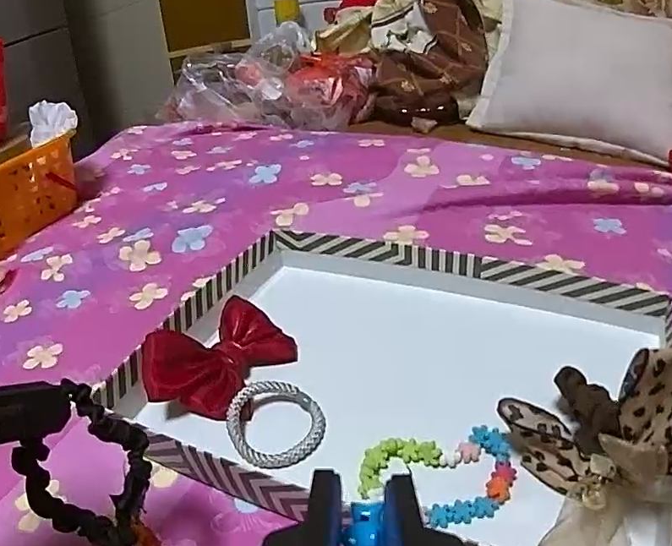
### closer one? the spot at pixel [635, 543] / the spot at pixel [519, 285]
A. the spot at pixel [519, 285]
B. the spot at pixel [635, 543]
B

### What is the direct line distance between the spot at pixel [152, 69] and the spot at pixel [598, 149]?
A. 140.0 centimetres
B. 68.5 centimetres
A

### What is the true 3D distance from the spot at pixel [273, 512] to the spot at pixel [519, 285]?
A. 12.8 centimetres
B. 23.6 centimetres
B

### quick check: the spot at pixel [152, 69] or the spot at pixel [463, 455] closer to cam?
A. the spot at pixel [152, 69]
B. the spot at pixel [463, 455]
B

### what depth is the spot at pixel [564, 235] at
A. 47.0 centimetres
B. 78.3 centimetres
A

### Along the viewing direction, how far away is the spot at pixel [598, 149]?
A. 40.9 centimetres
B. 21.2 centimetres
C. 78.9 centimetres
C

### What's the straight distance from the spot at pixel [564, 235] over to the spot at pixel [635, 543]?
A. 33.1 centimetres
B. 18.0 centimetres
A

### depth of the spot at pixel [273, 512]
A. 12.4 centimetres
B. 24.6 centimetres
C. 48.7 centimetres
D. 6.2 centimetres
B

